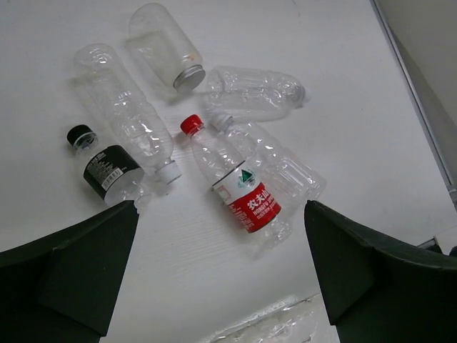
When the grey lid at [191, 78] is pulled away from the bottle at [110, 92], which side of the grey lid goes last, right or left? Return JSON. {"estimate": "left"}
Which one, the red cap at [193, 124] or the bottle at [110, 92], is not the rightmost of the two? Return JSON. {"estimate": "the bottle"}
